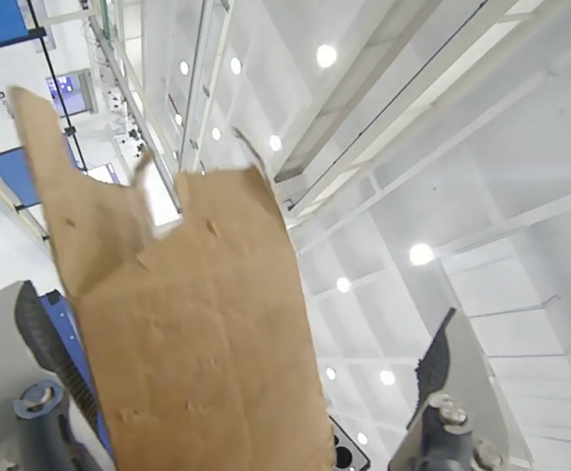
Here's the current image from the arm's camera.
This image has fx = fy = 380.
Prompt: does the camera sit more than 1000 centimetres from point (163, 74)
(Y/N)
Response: N

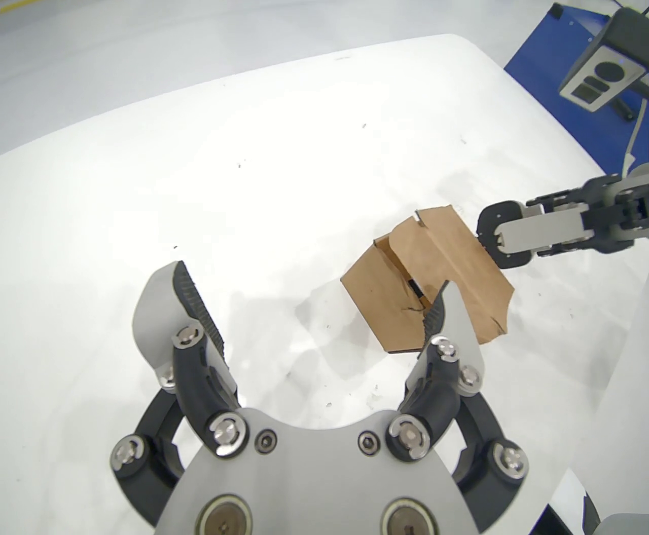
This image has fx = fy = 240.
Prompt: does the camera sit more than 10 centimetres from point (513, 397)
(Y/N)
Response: Y

